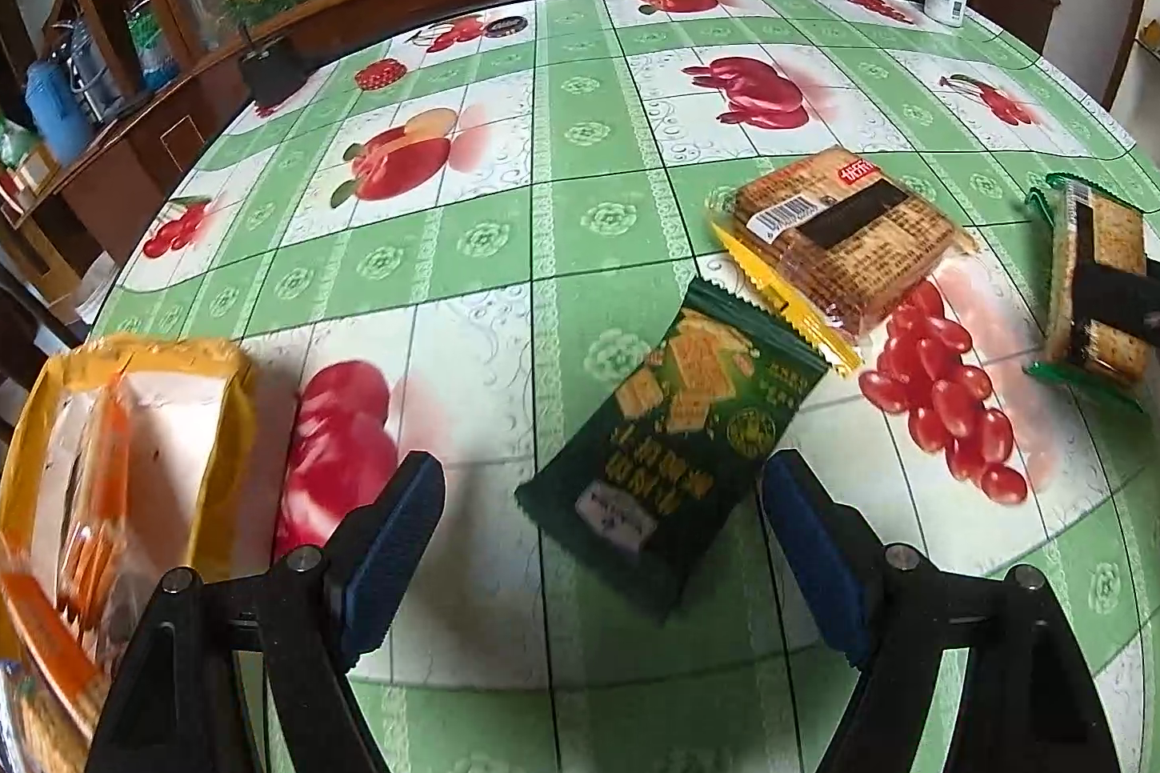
Suppose the yellow-edged cracker pack gets flicked horizontally so it crosses the whole picture before leaving. Does it go left or right?
A: right B: left
Answer: B
Which half of the frame is the better place to drop a tool that must not touch the part of the yellow tray at pixel x=226, y=376, left or right?
A: right B: left
Answer: A
